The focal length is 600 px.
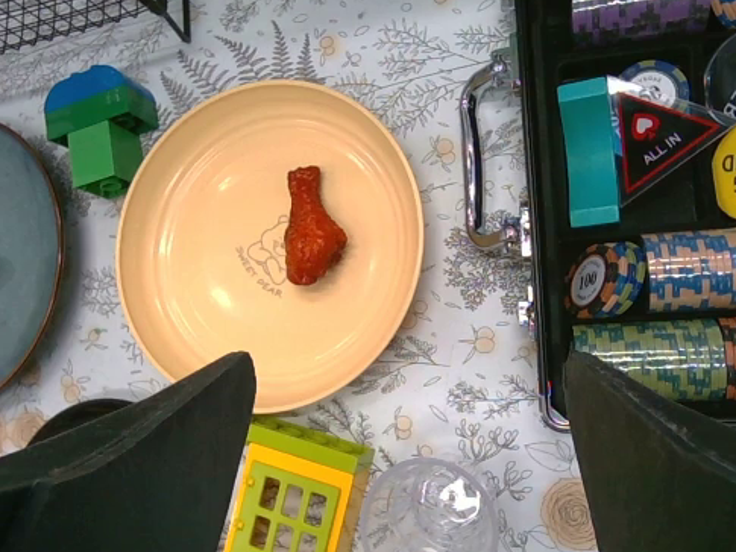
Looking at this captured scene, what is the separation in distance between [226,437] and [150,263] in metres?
0.29

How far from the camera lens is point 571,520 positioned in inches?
12.16

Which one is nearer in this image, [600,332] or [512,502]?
[600,332]

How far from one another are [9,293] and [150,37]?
0.20 meters

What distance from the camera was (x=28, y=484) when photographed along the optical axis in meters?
0.07

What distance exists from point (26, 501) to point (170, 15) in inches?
17.01

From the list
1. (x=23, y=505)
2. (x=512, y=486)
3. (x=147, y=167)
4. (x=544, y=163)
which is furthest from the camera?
(x=147, y=167)

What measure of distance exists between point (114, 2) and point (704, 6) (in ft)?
1.29

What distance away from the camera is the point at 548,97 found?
30.7 centimetres

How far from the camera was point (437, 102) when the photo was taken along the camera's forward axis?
363 mm

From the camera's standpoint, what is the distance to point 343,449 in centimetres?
33.3

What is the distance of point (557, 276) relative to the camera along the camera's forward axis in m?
0.29

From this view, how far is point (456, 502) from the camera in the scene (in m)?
0.32

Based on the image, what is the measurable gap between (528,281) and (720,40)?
0.16m

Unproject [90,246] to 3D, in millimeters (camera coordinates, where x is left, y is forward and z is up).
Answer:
(192, 428, 20)

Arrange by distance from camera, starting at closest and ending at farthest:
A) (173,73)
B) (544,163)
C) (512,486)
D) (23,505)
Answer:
(23,505)
(544,163)
(512,486)
(173,73)

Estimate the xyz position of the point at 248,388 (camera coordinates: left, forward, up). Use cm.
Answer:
(2.9, 14.6, -2.7)

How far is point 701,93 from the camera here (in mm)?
301

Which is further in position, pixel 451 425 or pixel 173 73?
pixel 173 73

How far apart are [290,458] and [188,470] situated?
9.03 inches

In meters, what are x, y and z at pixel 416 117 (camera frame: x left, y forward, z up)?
(-0.030, 0.366, 0.097)

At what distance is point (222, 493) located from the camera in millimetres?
127
